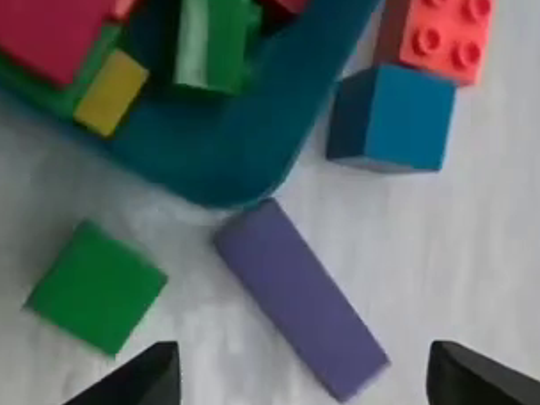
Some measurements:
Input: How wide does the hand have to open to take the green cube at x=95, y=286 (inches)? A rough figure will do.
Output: ~1in
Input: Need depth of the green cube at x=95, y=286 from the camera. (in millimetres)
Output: ~170mm
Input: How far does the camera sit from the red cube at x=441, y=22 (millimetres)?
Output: ~200mm
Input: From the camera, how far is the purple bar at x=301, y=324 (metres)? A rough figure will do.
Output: ~0.21m
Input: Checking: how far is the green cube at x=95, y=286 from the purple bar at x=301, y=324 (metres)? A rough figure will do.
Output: ~0.08m
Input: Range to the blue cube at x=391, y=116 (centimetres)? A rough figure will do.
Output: ~19cm
